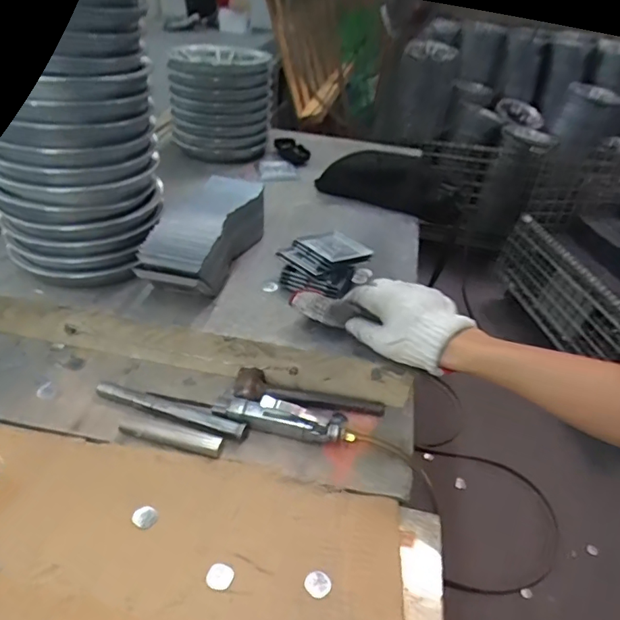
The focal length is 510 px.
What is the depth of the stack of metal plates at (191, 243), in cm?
75.8
